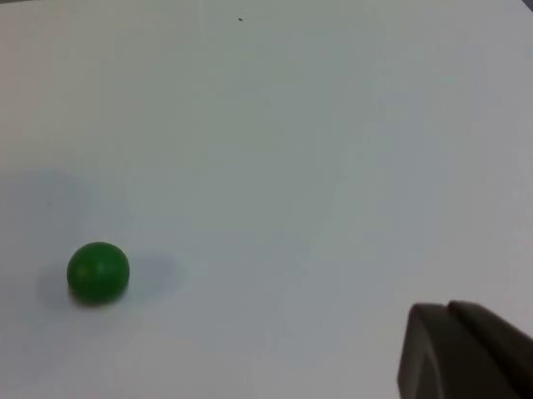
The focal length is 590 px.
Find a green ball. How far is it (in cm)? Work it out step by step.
Pixel: (98, 270)
Endpoints: (67, 273), (129, 273)
Apparent size = 129 - 67 = 62 px
Actual size ≈ 4.4 cm
Distance = focal length · actual size / apparent size = 590 · 4.4 / 62 = 41.9 cm
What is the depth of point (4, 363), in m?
0.412
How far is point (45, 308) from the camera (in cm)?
44.0
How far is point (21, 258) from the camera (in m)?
0.470
